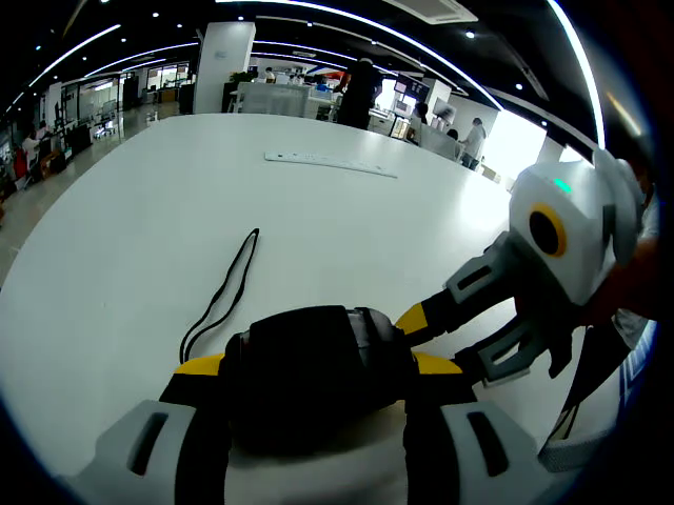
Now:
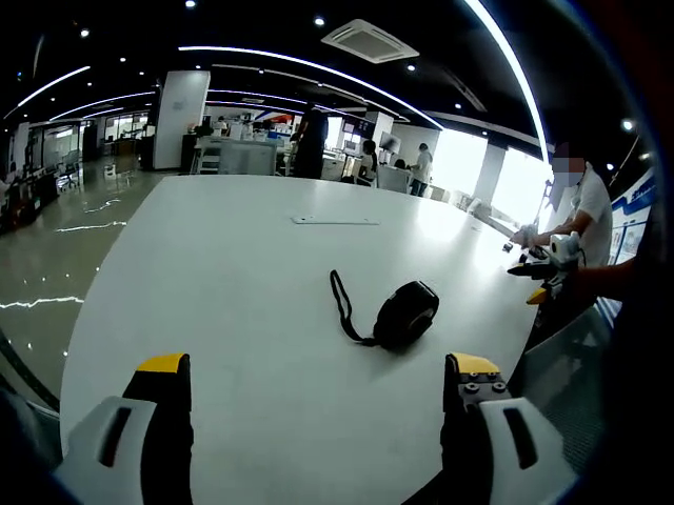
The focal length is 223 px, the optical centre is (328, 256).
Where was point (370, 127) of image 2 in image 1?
[423, 91]
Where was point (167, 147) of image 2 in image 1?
[208, 95]
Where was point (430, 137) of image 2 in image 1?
[487, 115]
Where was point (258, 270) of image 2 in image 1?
[153, 219]
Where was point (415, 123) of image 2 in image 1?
[473, 98]
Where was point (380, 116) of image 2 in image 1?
[437, 84]
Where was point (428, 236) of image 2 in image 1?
[465, 208]
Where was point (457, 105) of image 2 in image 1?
[518, 86]
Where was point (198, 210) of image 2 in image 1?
[162, 147]
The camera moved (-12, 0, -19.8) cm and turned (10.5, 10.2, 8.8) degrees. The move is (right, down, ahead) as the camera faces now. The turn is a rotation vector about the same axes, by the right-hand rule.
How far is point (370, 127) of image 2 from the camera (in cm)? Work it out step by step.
In image 1: (423, 91)
Lens distortion: too large to triangulate
Depth ≈ 354.8 cm
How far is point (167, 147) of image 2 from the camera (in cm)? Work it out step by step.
In image 1: (208, 95)
Lens distortion: too large to triangulate
Depth ≈ 361.6 cm
